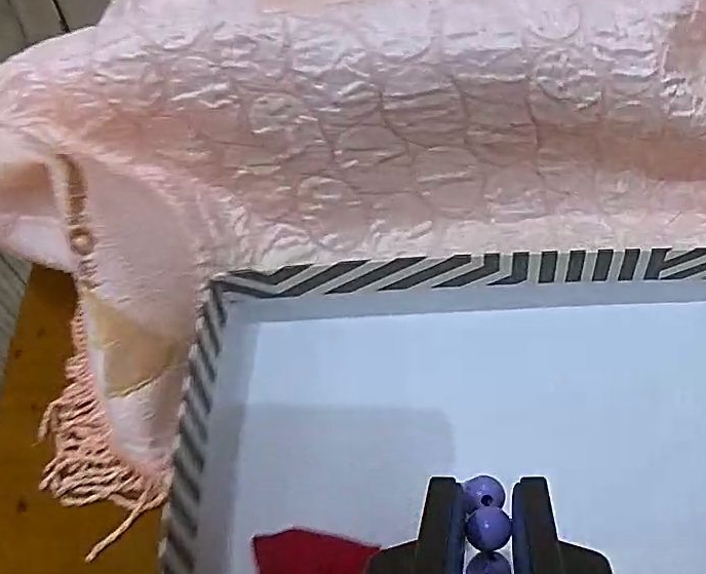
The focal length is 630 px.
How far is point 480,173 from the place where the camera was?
27.5cm

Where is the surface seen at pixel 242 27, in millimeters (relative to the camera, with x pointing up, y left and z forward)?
(98, 46, 225)

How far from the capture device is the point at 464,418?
238mm

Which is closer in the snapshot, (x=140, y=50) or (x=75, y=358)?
(x=140, y=50)

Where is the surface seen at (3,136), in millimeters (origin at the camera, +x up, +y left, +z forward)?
(65, 152, 234)

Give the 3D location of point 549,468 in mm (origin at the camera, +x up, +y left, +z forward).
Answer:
(-68, -72, 221)

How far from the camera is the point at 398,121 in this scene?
24.5cm

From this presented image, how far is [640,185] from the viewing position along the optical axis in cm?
27.8

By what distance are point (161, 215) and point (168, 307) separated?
0.039 meters

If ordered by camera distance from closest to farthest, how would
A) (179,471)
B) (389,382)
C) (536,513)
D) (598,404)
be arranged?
(536,513) → (179,471) → (598,404) → (389,382)

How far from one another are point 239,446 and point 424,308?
0.095 metres

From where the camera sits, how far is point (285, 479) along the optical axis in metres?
0.238

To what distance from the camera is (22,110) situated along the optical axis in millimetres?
248

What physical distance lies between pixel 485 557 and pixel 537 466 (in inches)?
4.72

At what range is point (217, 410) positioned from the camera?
0.242 meters

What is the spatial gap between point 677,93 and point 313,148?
0.152 m

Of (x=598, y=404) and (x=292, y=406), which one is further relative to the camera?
(x=292, y=406)

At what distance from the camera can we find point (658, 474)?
210 millimetres

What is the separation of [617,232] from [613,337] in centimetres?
6.5

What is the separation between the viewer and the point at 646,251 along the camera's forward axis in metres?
0.225

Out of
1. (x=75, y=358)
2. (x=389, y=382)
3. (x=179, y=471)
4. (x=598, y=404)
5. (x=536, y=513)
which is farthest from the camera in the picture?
(x=75, y=358)

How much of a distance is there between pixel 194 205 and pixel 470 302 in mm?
129

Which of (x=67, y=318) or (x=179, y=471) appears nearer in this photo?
(x=179, y=471)
